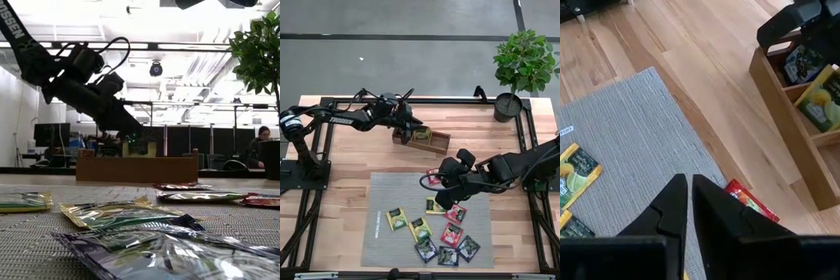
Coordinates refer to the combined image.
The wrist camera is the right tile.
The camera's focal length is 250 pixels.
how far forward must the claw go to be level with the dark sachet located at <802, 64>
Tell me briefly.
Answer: 28.6 centimetres along the approach axis.
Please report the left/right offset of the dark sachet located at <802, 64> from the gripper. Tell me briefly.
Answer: 18.7 centimetres to the right, more or less.
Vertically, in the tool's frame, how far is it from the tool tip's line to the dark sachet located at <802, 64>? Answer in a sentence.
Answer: Shift 3.0 centimetres up to line up.
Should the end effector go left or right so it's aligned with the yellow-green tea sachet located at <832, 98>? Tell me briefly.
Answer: Right, I think.
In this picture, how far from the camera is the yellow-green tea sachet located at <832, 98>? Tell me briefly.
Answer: Around 32.2 centimetres.
